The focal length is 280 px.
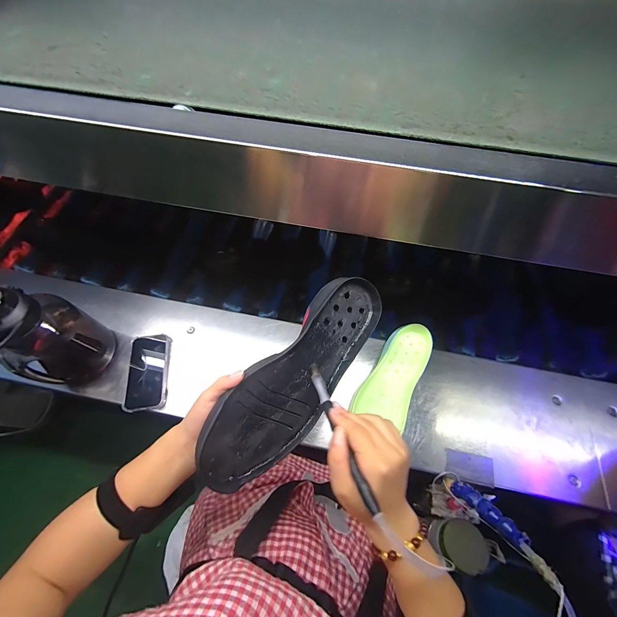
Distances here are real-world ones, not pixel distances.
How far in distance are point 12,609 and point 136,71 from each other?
1.795 feet

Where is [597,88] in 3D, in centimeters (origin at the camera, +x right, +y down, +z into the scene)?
(34.5, -26.3, 34.0)

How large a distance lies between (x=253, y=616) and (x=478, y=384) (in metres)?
0.544

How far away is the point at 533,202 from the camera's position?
0.940 m

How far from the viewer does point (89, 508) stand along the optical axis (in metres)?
0.311

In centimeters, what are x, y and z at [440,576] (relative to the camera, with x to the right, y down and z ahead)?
(12.0, 24.4, 25.9)

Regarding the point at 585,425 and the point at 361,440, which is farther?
the point at 585,425

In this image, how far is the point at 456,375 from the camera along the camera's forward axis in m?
0.603

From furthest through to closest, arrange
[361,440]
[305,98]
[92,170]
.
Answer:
1. [92,170]
2. [305,98]
3. [361,440]

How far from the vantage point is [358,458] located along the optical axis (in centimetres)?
26.4

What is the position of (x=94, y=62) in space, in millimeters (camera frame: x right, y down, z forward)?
(-260, -299, 346)

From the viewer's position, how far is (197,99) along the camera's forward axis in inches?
12.41

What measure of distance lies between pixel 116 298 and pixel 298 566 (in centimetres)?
65.9

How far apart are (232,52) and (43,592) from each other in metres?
0.614

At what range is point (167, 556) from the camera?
54.5 centimetres

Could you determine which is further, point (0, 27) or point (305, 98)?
point (0, 27)

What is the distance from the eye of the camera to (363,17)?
1.343 feet

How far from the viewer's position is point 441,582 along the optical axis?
26.4cm

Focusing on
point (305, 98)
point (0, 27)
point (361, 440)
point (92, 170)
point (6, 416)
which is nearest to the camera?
point (361, 440)

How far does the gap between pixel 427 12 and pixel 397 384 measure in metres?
0.607

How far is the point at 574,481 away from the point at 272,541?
56.4 centimetres

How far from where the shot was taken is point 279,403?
1.177ft

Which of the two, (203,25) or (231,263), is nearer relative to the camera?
(203,25)
